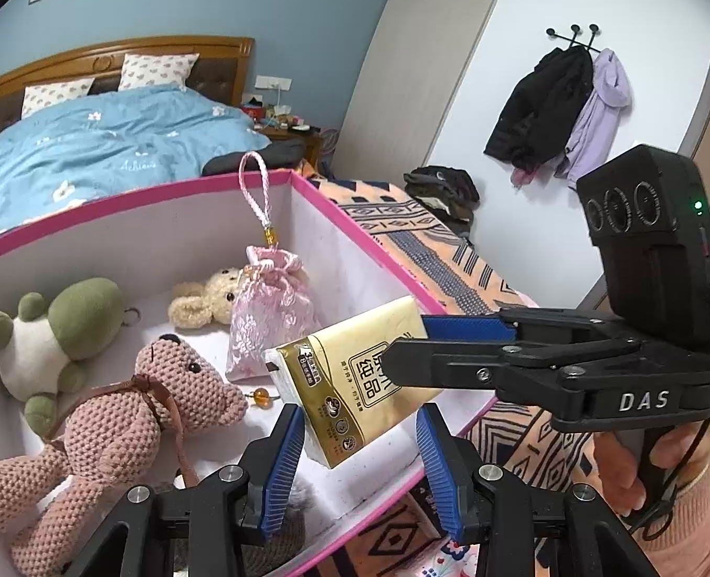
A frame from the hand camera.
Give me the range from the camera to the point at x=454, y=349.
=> 112 millimeters
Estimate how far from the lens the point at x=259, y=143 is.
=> 1008 millimeters
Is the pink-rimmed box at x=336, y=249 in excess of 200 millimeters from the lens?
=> Yes
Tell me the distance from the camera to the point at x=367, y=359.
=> 131 millimeters
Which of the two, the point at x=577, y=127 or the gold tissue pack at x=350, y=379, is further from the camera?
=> The point at x=577, y=127
